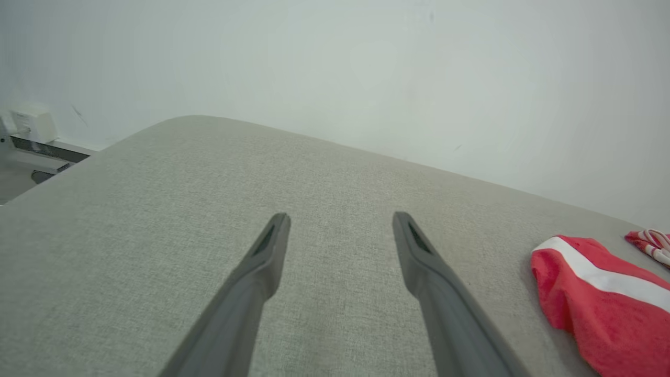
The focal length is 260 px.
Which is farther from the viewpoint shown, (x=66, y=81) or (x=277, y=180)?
(x=66, y=81)

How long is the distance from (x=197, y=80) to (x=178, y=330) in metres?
0.628

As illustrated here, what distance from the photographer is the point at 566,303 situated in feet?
0.674

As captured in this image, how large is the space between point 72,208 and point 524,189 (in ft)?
2.974

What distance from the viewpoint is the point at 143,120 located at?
0.697m

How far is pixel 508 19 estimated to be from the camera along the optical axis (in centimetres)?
50.8

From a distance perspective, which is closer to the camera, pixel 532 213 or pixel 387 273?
pixel 387 273

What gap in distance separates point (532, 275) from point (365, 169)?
0.732 ft

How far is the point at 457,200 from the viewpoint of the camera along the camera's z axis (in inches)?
13.57

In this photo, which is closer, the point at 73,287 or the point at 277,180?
the point at 73,287

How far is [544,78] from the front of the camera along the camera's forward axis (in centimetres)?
56.0

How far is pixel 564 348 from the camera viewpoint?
198 mm

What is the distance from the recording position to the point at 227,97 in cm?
63.9

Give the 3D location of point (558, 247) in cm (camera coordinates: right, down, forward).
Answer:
(22.4, 6.8, 25.0)

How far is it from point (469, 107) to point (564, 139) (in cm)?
26.6

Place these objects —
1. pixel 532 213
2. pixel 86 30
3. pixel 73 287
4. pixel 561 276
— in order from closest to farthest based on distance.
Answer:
pixel 73 287
pixel 561 276
pixel 532 213
pixel 86 30

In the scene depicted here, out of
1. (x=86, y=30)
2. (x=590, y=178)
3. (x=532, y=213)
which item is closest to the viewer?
(x=532, y=213)

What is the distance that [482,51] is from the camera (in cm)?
54.3

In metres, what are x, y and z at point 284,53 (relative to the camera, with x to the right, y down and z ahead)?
(-0.113, -0.285, 0.572)

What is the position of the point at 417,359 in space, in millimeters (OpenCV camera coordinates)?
(56, 121, 170)

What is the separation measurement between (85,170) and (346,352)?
12.58 inches

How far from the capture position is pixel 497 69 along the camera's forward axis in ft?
1.831

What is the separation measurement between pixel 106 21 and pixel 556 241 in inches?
36.73
